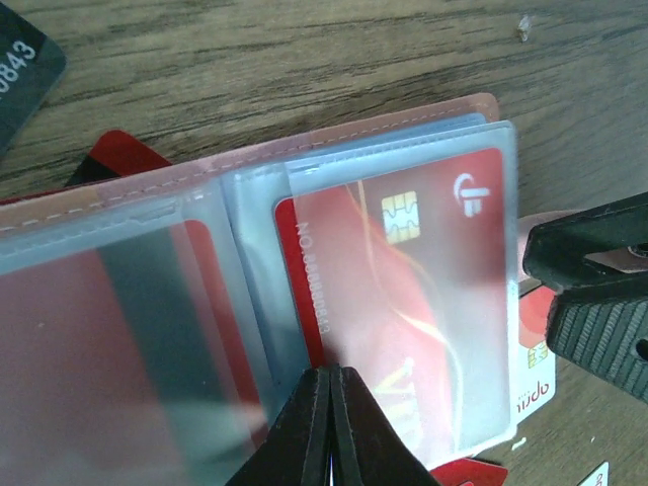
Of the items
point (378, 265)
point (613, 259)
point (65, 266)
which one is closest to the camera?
point (65, 266)

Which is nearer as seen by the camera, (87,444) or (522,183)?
(87,444)

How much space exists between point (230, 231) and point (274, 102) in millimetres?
30

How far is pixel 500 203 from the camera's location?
0.090 metres

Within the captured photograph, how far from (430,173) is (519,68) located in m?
0.059

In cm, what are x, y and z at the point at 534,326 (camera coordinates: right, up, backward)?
(7.6, -3.0, -14.6)

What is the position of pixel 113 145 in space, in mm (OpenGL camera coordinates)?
(-39, 18, -71)

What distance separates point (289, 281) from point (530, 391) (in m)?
0.123

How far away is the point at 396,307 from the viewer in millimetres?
92

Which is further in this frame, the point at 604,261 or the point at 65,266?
the point at 604,261

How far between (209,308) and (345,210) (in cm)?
3.3

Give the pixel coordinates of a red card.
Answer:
[406, 282]

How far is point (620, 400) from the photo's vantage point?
0.642ft

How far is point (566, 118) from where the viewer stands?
130 millimetres

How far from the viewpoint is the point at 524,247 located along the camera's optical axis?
0.401 feet

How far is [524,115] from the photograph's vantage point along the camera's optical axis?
0.120 metres

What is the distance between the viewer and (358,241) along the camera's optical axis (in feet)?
0.275

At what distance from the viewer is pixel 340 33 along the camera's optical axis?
3.43 inches
